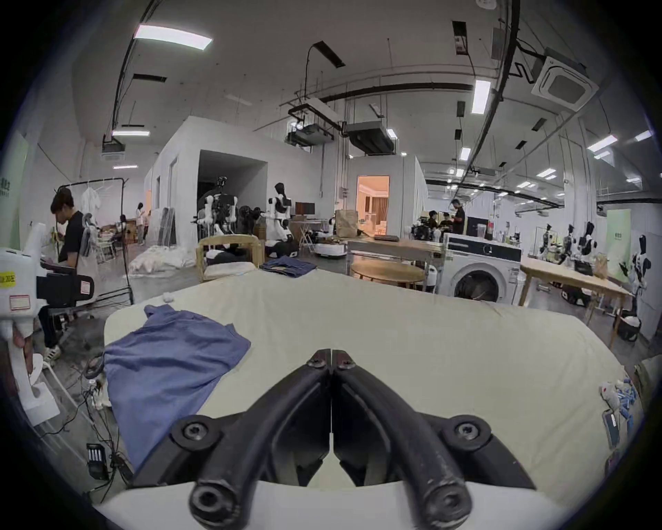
Which is farther away in this picture, the spot at <346, 127> or the spot at <250, 138>?
the spot at <346, 127>
i need the depth for the spot at <317, 330>
A rough figure will do.
56 cm
Tell me if the spot at <247, 379> is farther away than the spot at <265, 184>.
no
